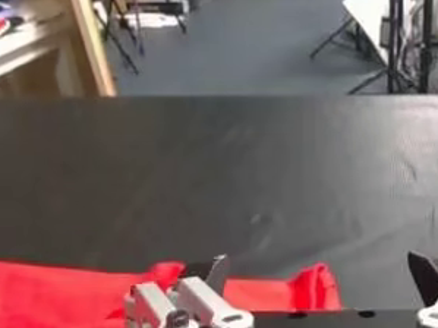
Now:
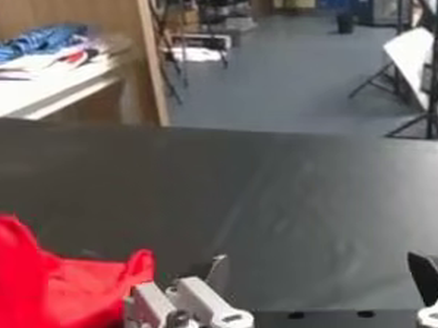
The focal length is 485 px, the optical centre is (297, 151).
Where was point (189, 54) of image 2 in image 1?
[145, 21]
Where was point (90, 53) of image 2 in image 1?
[13, 21]
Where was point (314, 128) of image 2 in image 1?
[275, 90]
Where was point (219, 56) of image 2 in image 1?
[176, 21]
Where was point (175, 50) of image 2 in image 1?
[128, 17]
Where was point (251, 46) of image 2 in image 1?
[209, 8]
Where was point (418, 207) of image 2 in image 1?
[345, 167]
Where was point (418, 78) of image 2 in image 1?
[378, 33]
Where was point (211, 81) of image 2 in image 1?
[169, 47]
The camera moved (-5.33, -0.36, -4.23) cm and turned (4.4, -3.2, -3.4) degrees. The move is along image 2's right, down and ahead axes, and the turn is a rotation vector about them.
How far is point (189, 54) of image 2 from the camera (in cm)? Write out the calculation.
Same point in image 1: (145, 21)
Lens distortion: small
Corrected for the turn = (145, 21) rotated by (-4.4, 3.2, 3.4) degrees = (183, 54)
Parallax in x = 183 − 189 = -6 px, too small to triangulate
Depth ≈ 481.6 cm
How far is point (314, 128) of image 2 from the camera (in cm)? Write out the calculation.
Same point in image 1: (275, 90)
Lens distortion: small
Corrected for the turn = (275, 90) rotated by (-4.4, 3.2, 3.4) degrees = (305, 127)
Parallax in x = 305 − 314 = -9 px, too small to triangulate
Depth ≈ 296.4 cm
